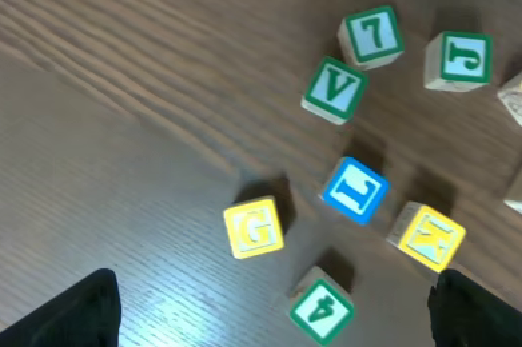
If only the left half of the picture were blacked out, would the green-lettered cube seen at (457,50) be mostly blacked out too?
no
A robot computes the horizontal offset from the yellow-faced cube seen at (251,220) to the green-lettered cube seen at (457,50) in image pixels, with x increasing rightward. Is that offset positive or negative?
positive
